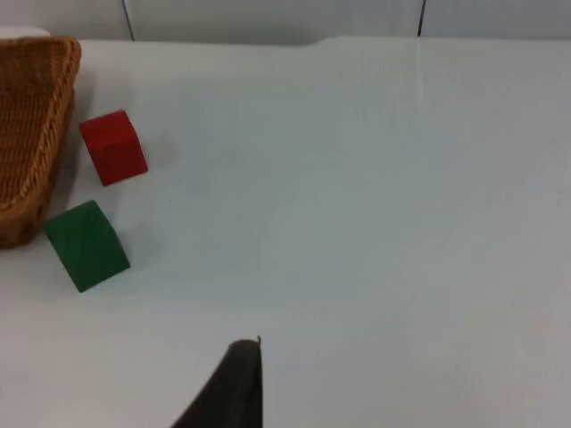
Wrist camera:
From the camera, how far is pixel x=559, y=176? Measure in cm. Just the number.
55.3
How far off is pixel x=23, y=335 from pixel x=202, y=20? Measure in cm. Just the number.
48.3
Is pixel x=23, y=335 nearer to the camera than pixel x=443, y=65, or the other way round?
pixel x=23, y=335
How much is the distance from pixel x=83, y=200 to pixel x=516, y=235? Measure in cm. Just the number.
42.1
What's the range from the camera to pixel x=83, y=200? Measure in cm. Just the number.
55.4
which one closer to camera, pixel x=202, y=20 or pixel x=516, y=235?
pixel x=516, y=235
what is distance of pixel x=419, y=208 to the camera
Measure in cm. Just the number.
53.2
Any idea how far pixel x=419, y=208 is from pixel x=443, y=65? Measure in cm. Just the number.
25.1
